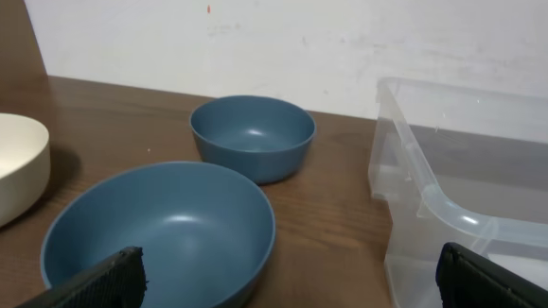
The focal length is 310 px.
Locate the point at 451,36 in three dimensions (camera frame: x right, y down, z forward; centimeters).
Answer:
(30.1, -19.9, 50.4)

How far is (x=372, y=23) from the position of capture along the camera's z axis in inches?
20.08

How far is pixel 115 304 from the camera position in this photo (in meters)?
0.087

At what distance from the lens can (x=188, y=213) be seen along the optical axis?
0.318m

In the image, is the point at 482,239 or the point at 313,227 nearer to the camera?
the point at 482,239

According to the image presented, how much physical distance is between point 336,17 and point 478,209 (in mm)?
365

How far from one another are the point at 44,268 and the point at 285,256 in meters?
0.191

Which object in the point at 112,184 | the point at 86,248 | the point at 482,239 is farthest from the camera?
the point at 112,184

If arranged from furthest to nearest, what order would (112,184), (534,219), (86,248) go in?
(534,219) > (112,184) > (86,248)

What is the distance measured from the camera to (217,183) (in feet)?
1.014

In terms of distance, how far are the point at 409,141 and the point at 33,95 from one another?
62.7 centimetres

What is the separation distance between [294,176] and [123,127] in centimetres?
28.4

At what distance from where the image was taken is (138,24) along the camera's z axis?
22.24 inches

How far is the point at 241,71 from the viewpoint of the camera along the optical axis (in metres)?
0.586

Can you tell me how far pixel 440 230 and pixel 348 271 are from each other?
130 mm

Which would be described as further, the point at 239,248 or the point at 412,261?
the point at 239,248

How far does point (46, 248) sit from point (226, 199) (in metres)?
0.144

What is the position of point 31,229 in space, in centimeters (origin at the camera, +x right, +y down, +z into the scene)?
(-23.7, 7.4, 30.7)

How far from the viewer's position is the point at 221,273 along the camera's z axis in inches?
10.71

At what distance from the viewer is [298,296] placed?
0.877ft

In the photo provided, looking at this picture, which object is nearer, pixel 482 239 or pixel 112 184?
pixel 482 239

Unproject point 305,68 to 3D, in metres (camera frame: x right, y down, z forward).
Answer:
(0.058, -0.158, 0.566)

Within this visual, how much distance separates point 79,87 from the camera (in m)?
0.606
